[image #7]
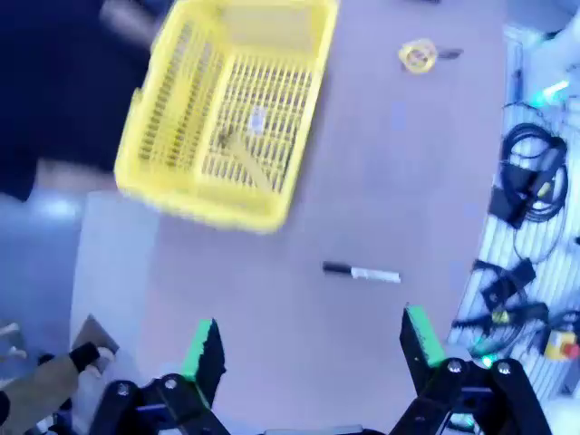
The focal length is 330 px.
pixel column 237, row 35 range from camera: 54.0 cm
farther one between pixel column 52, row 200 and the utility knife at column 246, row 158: pixel column 52, row 200
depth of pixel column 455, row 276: 54.5 cm
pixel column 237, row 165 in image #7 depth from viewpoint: 59.1 cm
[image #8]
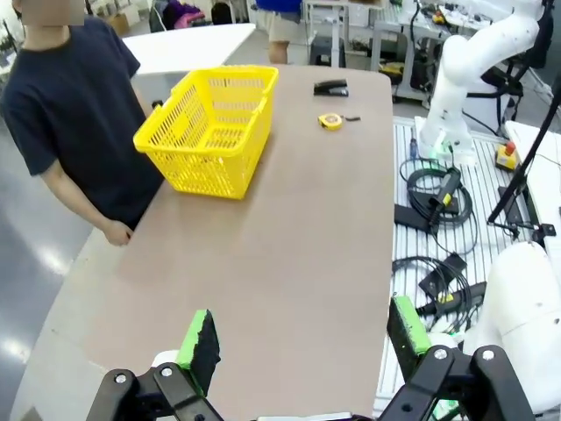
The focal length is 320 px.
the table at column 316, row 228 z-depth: 69.3 cm
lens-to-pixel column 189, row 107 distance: 81.3 cm
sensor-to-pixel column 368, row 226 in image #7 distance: 56.6 cm
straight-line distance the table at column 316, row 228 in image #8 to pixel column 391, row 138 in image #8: 39.5 cm
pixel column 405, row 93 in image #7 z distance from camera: 54.7 cm
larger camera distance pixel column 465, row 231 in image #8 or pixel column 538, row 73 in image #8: pixel column 538, row 73 in image #8
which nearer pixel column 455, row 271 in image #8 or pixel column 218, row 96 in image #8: pixel column 455, row 271 in image #8
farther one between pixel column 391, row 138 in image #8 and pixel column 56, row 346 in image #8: pixel column 56, row 346 in image #8
